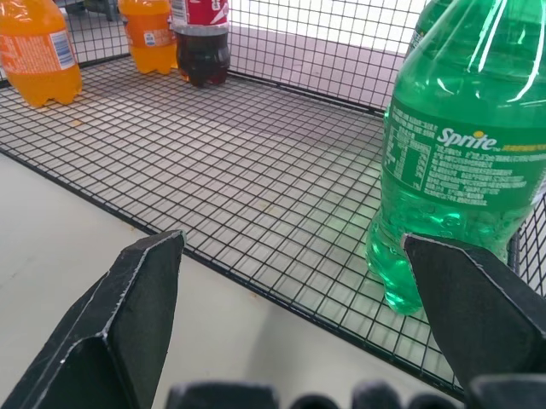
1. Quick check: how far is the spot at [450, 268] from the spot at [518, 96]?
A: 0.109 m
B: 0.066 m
B: 0.066 m
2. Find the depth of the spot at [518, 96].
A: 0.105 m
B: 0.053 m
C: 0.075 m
A: 0.105 m
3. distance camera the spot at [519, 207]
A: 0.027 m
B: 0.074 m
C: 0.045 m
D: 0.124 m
D: 0.124 m
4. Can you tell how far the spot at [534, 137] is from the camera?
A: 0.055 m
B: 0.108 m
B: 0.108 m
